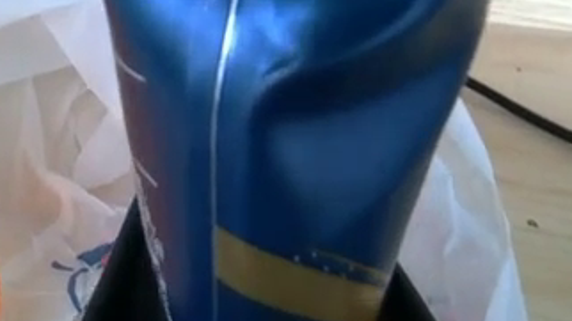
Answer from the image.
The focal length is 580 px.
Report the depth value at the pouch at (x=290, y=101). About 4.9 cm
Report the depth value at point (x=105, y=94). About 20.5 cm
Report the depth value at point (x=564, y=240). About 22.0 cm
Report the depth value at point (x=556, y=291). About 20.2 cm
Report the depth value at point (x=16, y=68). About 19.9 cm
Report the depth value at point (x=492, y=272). About 15.3 cm
